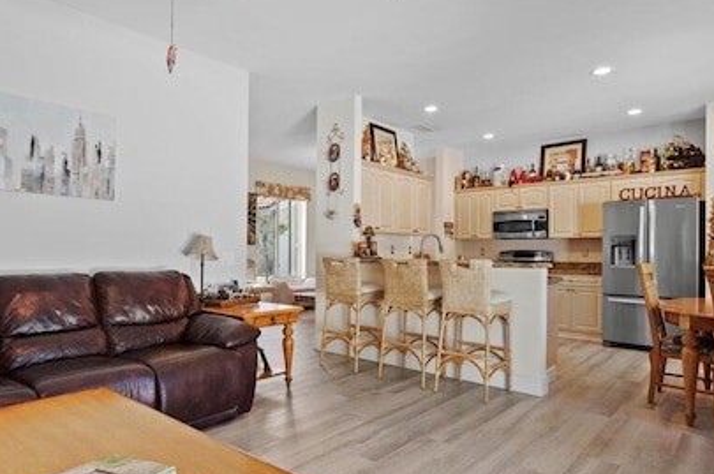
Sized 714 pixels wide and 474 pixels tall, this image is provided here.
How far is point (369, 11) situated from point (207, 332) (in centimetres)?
251

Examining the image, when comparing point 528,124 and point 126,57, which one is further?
point 528,124

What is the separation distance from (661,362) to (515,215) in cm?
356

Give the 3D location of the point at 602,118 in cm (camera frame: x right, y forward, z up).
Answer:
(294, 613, 143)

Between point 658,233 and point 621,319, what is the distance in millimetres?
1091

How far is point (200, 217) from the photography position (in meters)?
4.03

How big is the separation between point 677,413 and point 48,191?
15.5 feet

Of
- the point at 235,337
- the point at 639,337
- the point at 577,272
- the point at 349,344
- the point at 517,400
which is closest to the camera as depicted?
the point at 235,337

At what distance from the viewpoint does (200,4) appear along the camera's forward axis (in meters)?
3.17

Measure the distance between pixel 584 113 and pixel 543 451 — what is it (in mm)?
4375

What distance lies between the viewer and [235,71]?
4338mm

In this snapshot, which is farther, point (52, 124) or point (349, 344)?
point (349, 344)

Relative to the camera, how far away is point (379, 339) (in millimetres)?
4547

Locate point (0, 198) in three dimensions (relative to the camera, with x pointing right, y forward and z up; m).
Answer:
(-2.33, 2.83, 0.25)

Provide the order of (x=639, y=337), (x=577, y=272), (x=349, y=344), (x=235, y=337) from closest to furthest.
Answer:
(x=235, y=337) < (x=349, y=344) < (x=639, y=337) < (x=577, y=272)

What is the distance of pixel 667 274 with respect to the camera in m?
5.78

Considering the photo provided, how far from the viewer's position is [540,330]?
3.96m

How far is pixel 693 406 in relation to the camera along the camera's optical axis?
3290 mm

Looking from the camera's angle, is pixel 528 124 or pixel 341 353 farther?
pixel 528 124

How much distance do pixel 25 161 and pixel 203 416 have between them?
81.9 inches

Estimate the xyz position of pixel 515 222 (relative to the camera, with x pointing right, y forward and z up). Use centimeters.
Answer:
(225, 710, 19)

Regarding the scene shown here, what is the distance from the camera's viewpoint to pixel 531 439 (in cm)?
301

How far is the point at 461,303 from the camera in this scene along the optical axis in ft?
12.7
